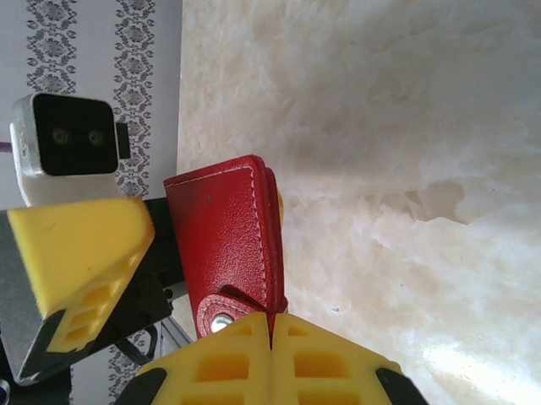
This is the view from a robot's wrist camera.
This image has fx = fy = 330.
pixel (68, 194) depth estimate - 16.7 cm
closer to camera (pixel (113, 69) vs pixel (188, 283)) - Pixel (188, 283)
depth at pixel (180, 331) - 61.4 cm
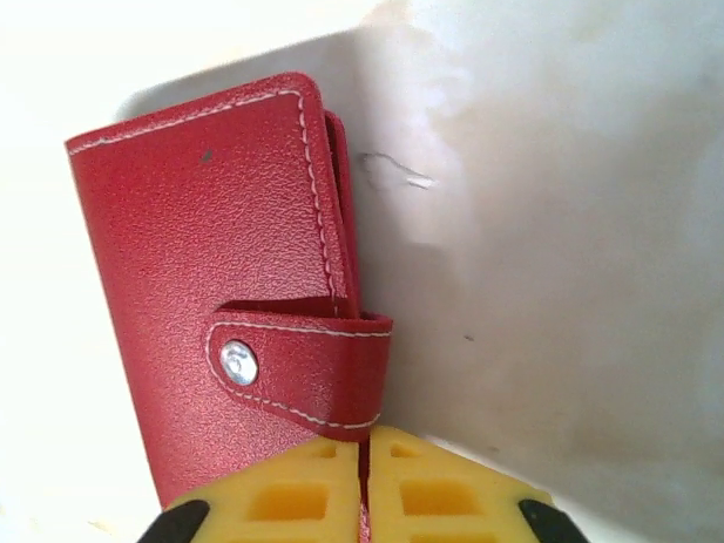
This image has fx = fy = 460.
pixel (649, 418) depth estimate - 7.9 cm
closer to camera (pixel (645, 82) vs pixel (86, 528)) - Pixel (645, 82)
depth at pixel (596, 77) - 7.1 cm
